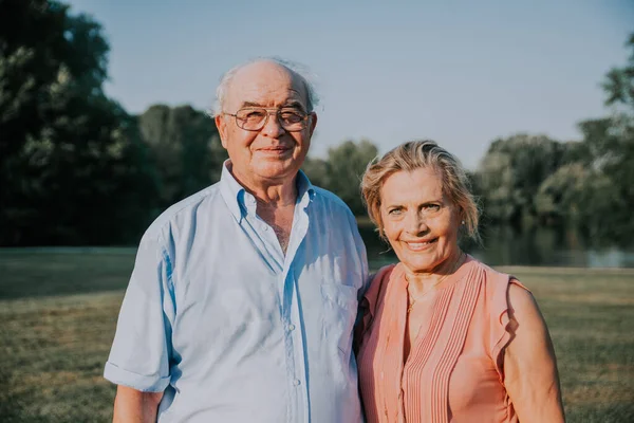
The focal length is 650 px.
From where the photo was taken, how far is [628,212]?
91.5 feet

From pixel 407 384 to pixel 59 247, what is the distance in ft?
82.7

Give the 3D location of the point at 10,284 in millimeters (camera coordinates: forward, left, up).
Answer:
(12594, 5930, -1419)

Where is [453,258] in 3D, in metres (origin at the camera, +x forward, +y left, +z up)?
(2.45, -0.51, -0.18)

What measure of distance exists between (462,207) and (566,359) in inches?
206

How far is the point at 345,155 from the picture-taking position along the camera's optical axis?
111 ft

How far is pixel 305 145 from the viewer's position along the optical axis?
96.7 inches

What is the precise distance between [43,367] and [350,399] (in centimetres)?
522

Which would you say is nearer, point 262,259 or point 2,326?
point 262,259

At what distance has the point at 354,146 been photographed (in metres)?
35.7

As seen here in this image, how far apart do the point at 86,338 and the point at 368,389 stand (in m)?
6.25

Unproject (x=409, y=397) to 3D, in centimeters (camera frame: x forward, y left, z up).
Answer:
(217, -31, -62)

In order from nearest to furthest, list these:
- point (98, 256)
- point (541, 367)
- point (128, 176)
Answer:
1. point (541, 367)
2. point (98, 256)
3. point (128, 176)

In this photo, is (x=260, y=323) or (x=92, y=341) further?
(x=92, y=341)

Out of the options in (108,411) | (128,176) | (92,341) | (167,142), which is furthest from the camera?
(167,142)

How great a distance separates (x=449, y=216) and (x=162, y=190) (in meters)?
31.3

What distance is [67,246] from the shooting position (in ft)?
88.1

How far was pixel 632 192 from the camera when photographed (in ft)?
91.3

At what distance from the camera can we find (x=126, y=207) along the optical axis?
28938mm

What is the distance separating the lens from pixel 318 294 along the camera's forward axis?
7.52 ft

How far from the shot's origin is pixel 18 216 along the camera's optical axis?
2523 centimetres

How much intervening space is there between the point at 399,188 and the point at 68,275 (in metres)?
13.3

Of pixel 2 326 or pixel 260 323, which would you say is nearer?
pixel 260 323
